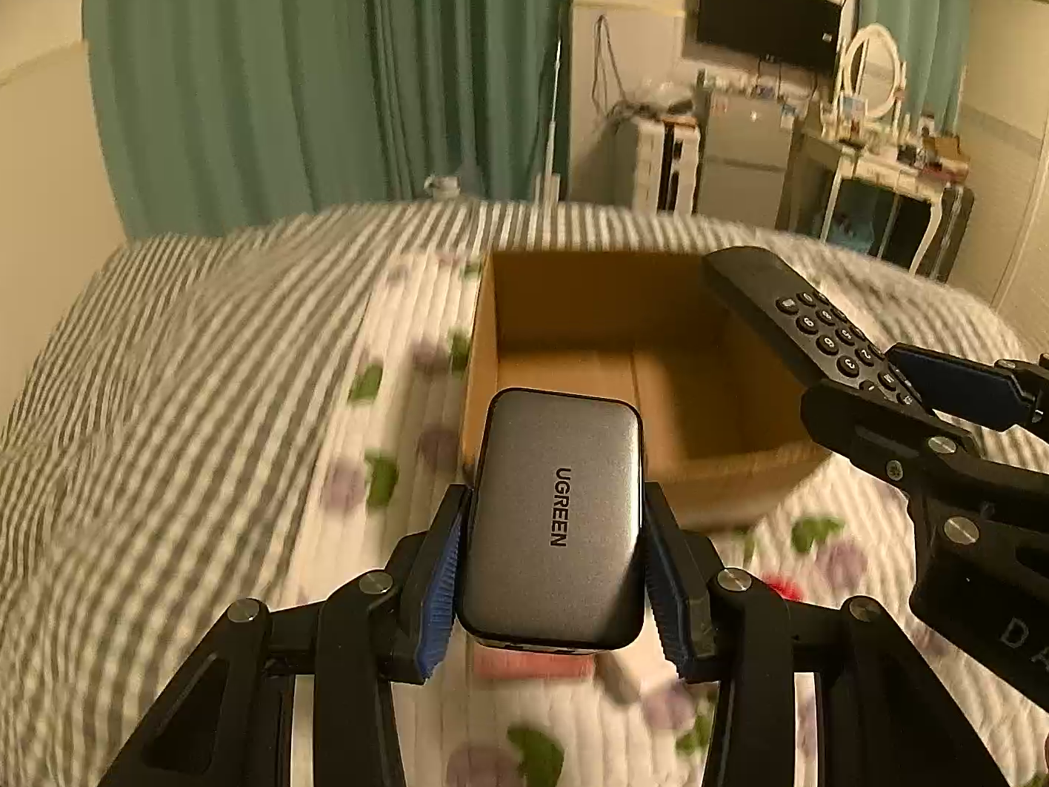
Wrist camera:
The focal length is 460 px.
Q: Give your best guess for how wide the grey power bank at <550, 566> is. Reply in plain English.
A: 4.0 cm
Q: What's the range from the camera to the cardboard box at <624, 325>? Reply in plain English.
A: Looks like 39.9 cm.
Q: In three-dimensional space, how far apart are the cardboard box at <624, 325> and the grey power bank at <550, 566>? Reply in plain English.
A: Somewhere around 32.4 cm.
